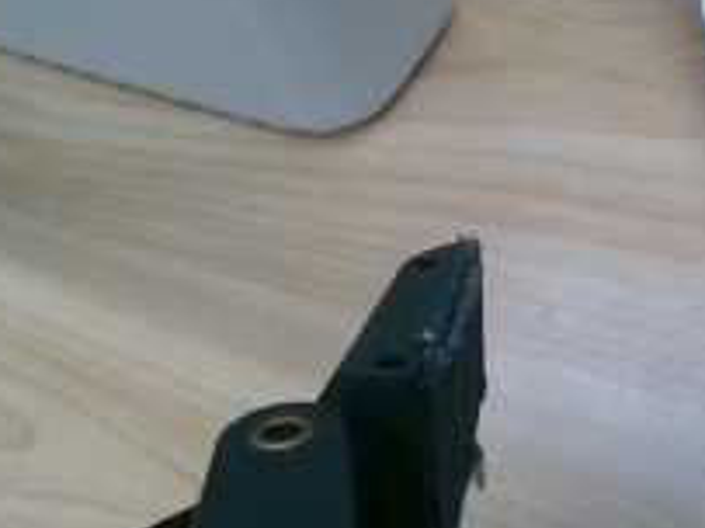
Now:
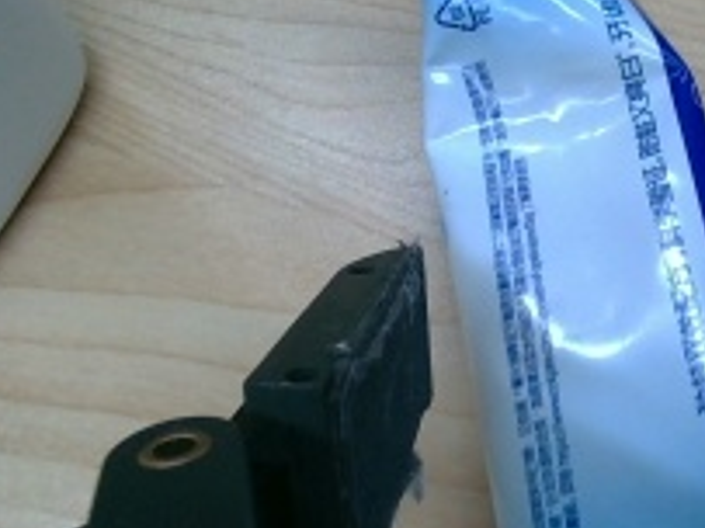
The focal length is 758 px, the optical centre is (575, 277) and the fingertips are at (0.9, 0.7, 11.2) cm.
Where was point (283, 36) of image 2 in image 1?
out of view
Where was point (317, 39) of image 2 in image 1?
out of view
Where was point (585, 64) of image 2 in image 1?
out of view
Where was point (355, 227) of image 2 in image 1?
[640, 87]
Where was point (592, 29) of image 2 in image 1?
out of view
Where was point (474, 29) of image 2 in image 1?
out of view
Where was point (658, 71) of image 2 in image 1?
out of view
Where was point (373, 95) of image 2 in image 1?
[642, 17]
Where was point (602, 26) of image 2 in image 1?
out of view
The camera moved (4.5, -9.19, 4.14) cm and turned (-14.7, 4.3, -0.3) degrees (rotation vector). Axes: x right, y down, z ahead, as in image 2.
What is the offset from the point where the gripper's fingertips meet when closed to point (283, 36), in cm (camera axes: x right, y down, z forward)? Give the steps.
In image 1: out of view, so can't triangulate
Estimated depth ≈ 15.5 cm
Right of the camera = (x − centre x) × depth ÷ focal length = (283 − 575) × 15.5 ÷ 758 = -6.0 cm
Down from the camera = (y − centre y) × depth ÷ focal length = (36 − 277) × 15.5 ÷ 758 = -4.9 cm
From the fingertips = (right, down, depth) − fingertips = (-6.0, -4.9, 15.5) − (0.9, 0.7, 11.2) = (-6.9, -5.6, 4.3) cm
Between the fingers? no
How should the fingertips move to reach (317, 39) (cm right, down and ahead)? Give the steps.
In image 1: out of view, so can't triangulate
Estimated depth ≈ 15.5 cm
Right of the camera = (x − centre x) × depth ÷ focal length = (317 − 575) × 15.5 ÷ 758 = -5.3 cm
Down from the camera = (y − centre y) × depth ÷ focal length = (39 − 277) × 15.5 ÷ 758 = -4.9 cm
From the fingertips = (right, down, depth) − fingertips = (-5.3, -4.9, 15.5) − (0.9, 0.7, 11.2) = (-6.2, -5.6, 4.3) cm
Between the fingers? no
